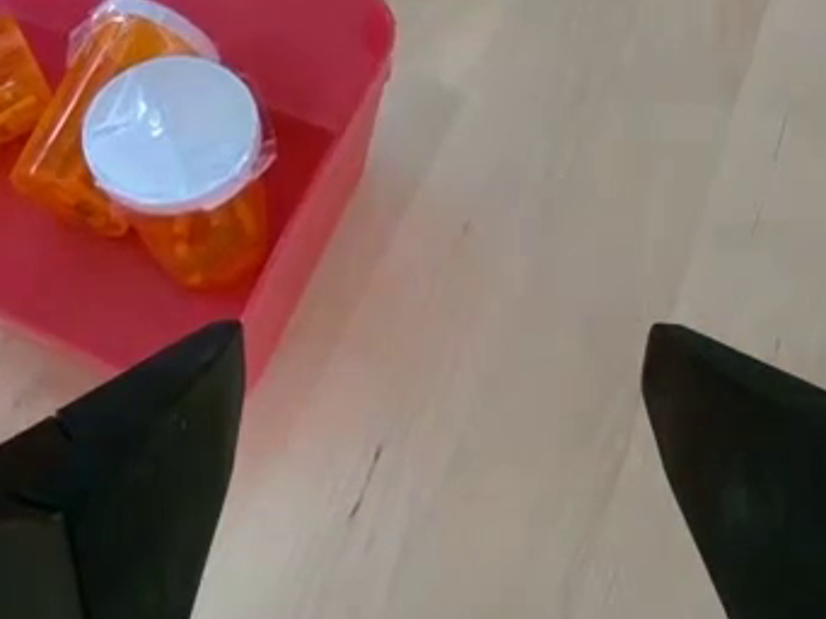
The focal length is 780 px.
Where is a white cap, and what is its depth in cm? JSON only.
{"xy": [175, 126], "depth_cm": 20.1}
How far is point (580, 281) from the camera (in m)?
0.258
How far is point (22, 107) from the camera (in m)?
0.258
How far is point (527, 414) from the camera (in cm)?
23.8
